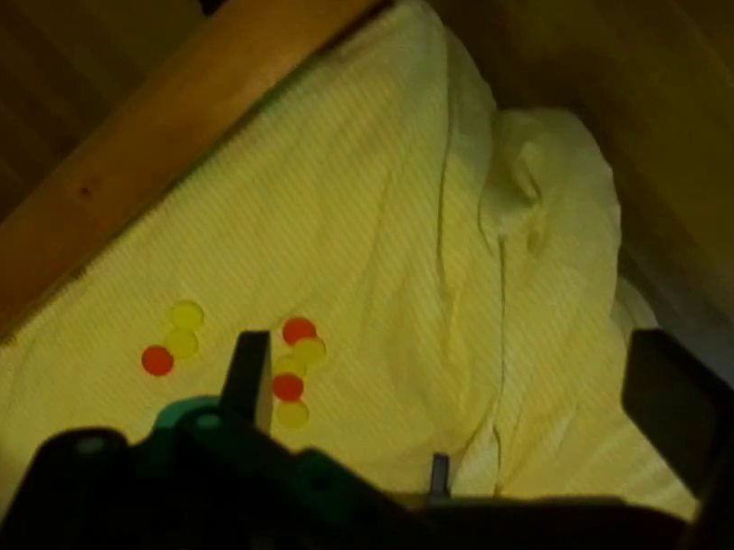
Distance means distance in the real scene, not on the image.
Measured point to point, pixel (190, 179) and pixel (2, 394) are 327 millimeters apart.
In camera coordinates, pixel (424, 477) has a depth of 674 millimeters.
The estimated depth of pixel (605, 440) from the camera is 616 millimeters.
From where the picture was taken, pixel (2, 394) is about 698 millimeters away.
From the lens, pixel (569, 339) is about 608 millimeters away.
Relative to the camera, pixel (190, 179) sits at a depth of 616 millimeters.
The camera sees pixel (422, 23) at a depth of 634 millimeters.
